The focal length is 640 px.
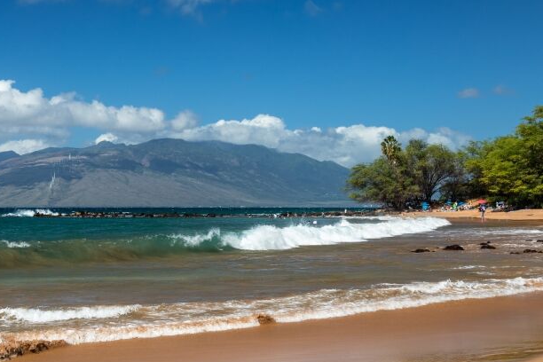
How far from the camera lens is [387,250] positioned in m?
31.0

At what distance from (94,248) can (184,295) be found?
1580 centimetres

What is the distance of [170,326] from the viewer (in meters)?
11.2

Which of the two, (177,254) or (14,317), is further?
(177,254)

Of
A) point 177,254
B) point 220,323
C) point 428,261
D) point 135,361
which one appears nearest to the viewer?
point 135,361

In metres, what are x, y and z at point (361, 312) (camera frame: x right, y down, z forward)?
(1.79, 2.62, 12.91)

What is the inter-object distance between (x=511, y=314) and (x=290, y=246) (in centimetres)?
2535

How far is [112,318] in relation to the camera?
39.4 feet

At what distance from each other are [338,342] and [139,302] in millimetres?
5587

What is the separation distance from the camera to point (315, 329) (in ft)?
36.7

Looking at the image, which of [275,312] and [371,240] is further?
[371,240]

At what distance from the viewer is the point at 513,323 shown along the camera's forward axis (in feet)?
38.1

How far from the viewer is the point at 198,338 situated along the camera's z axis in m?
10.5

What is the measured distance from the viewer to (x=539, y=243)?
33.1m

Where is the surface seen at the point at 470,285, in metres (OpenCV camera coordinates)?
(5.18, 2.70, 16.92)

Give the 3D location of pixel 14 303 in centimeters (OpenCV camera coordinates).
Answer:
(-554, 265, 1376)

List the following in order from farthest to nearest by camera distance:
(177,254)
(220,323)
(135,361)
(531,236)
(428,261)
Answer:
1. (531,236)
2. (177,254)
3. (428,261)
4. (220,323)
5. (135,361)

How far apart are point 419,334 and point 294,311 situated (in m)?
2.81

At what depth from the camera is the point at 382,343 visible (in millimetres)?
9960

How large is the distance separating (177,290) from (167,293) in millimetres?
584

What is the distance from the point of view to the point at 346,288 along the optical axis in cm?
1612

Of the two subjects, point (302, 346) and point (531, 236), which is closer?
point (302, 346)

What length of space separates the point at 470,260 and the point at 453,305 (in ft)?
38.3
